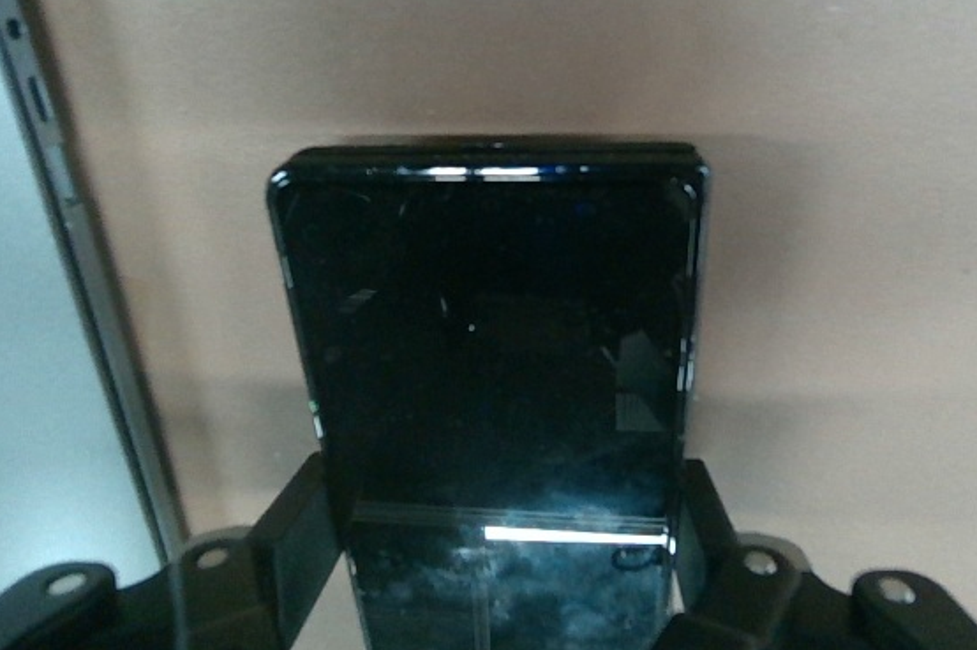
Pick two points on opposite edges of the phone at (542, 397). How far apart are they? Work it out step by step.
Real span ≈ 7.0 cm
Edges: (311, 397), (686, 397)
Span in pixels = 686 - 311 = 375 px
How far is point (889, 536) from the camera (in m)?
0.161
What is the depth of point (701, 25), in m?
0.117
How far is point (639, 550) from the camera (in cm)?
13.8
